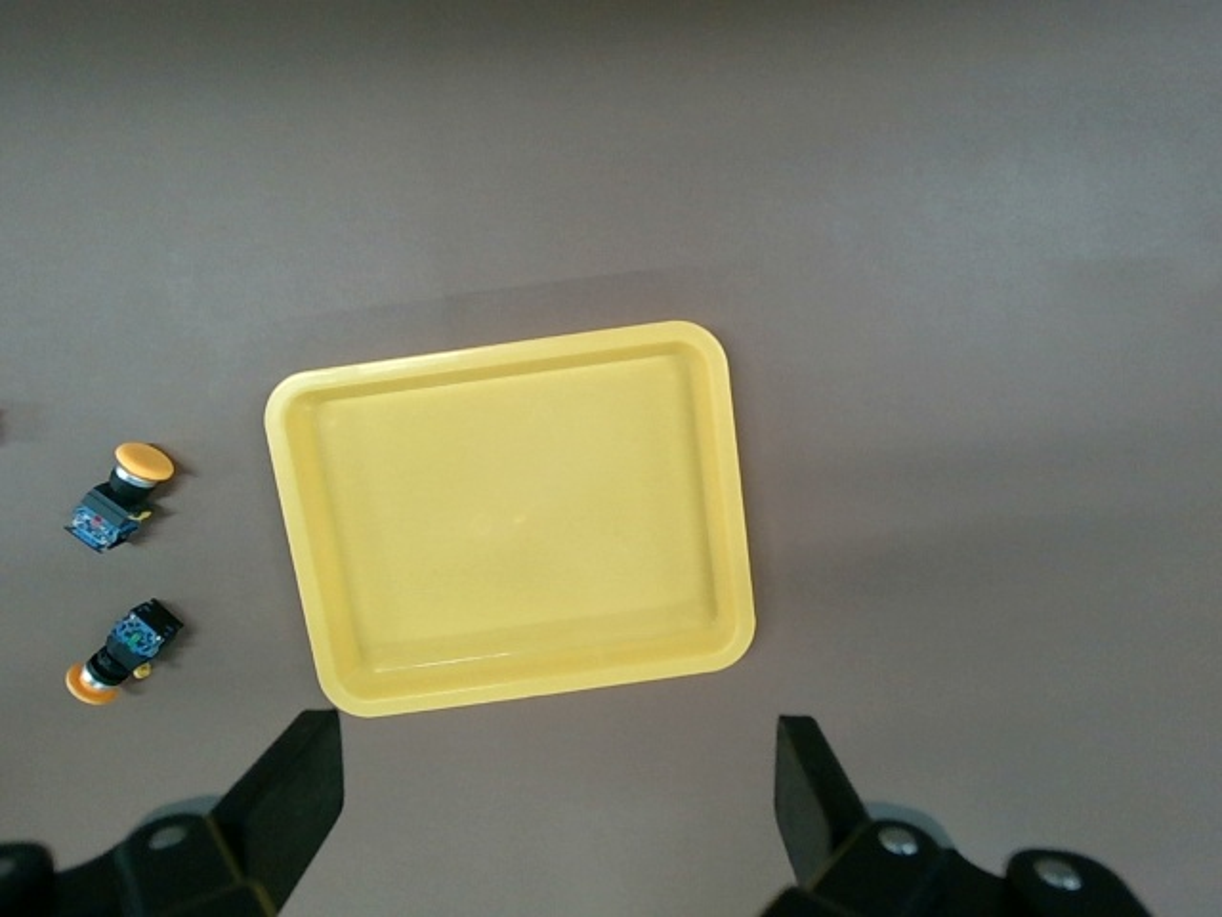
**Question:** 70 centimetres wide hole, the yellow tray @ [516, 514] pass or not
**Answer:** Yep

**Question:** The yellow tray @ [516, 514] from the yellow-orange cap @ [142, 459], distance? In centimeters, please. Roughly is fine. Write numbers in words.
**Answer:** Twenty-eight centimetres

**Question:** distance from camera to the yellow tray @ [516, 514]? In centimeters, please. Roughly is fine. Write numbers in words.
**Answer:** Fifty-seven centimetres

